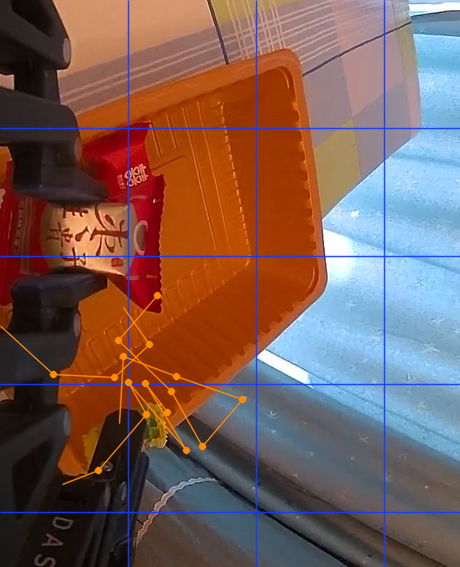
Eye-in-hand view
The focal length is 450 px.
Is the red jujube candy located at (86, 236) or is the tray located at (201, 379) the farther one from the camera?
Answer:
The tray
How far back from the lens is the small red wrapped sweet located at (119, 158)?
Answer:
About 9.6 inches
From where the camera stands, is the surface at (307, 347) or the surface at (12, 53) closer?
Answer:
The surface at (12, 53)
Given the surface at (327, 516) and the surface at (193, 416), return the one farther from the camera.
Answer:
The surface at (193, 416)
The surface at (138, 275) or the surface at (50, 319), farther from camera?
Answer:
The surface at (138, 275)
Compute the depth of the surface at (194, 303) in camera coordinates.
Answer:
About 15.0 inches
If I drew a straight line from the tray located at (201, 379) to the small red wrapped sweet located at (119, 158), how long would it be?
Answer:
About 6.7 inches
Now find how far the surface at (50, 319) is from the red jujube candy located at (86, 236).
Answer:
About 1.7 inches
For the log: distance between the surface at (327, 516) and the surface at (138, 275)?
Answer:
About 43.4 inches
